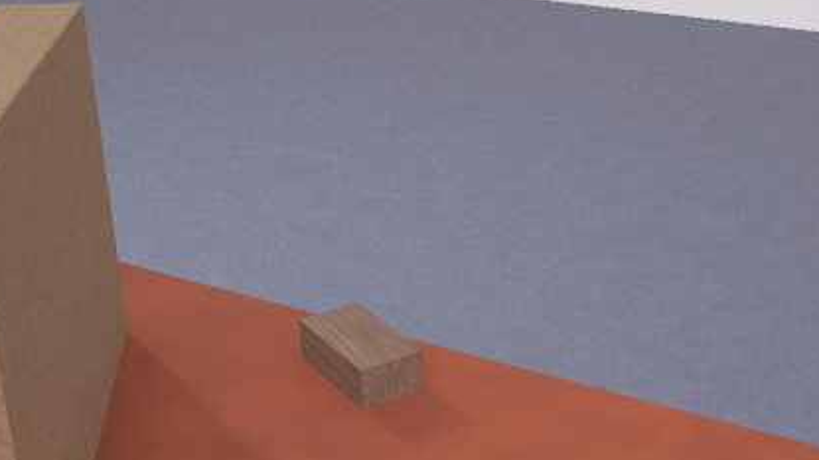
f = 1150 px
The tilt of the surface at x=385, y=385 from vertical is 0°.
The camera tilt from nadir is 67°.
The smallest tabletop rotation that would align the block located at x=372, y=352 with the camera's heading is 31°.
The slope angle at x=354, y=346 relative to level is 0°.
